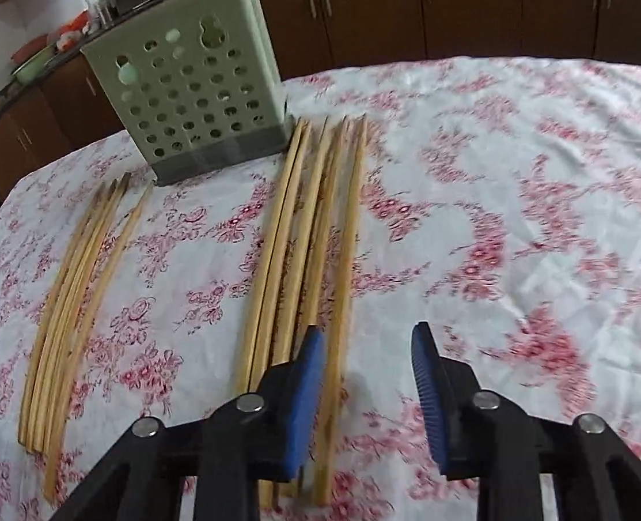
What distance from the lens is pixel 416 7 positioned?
3.476ft

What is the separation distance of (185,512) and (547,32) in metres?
1.69

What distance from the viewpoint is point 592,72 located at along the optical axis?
275 millimetres

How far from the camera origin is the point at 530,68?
0.972 feet

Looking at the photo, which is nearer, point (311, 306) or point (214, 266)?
point (311, 306)

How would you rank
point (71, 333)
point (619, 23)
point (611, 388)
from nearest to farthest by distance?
1. point (611, 388)
2. point (71, 333)
3. point (619, 23)

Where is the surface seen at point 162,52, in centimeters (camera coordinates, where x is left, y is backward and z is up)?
(11.4, -19.7, 13.9)

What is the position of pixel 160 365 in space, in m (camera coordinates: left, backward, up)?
(0.090, -0.177, -0.057)

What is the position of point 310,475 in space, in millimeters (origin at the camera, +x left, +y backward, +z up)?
(7, -127, -88)

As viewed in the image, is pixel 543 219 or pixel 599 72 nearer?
pixel 543 219

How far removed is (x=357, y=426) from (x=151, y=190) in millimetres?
263

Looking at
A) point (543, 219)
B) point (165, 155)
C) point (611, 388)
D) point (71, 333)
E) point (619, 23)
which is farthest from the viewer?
point (619, 23)

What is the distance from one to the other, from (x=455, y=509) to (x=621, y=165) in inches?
9.74

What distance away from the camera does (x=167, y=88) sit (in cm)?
22.1

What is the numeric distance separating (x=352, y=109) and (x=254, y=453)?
28.6 centimetres

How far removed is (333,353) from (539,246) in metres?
0.12

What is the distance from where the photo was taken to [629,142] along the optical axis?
0.20 m

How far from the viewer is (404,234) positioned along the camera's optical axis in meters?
0.19

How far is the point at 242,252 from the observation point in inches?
8.35

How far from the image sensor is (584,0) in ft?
2.77

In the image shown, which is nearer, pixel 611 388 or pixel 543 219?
pixel 611 388

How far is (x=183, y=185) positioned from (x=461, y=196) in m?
0.22

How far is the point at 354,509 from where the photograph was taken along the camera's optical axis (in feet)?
0.38
